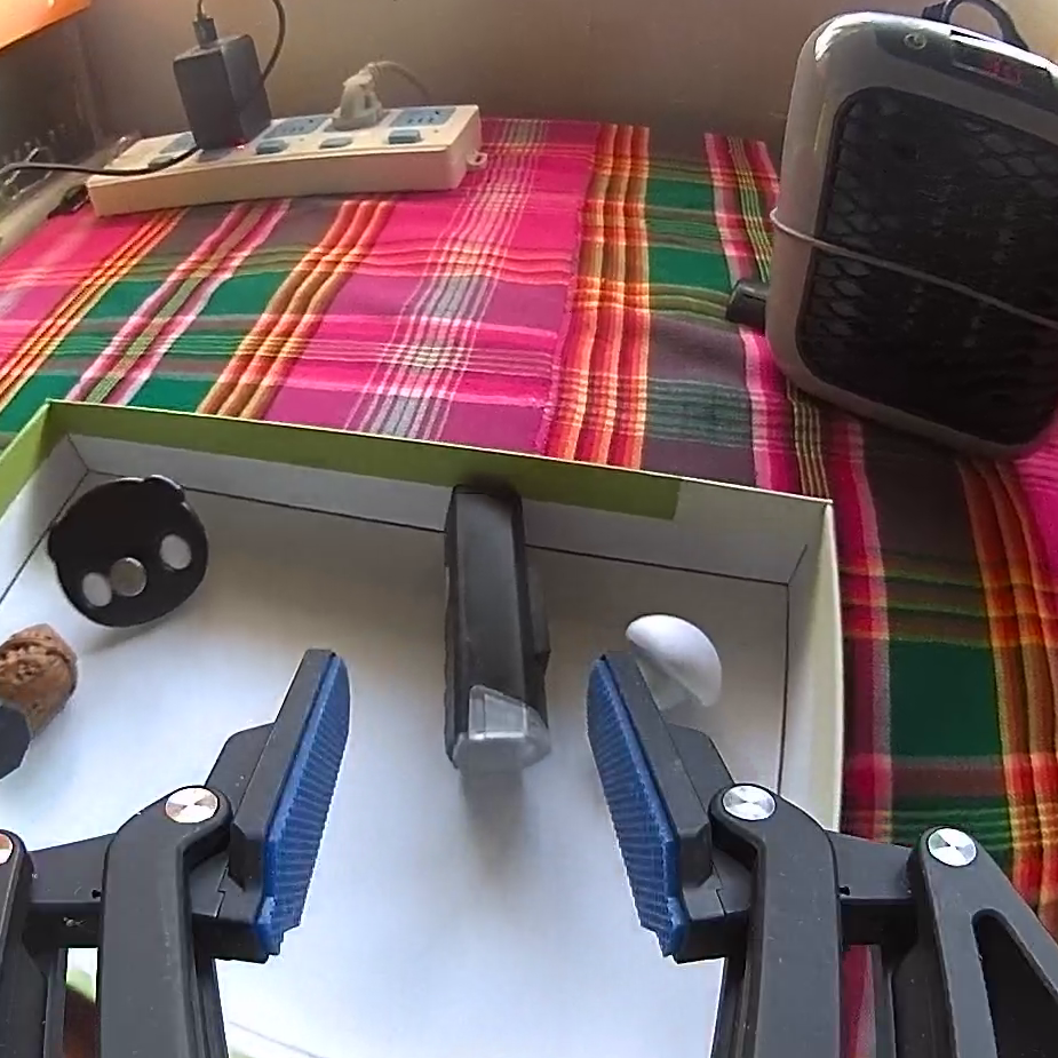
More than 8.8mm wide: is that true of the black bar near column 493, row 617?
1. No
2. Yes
2.
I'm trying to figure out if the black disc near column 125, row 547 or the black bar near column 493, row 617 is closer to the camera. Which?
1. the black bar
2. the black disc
1.
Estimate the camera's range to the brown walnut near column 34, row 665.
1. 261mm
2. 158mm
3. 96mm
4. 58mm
2.
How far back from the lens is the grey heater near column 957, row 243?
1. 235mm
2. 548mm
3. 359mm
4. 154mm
4.
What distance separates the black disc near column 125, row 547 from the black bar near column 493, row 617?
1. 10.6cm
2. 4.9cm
1.
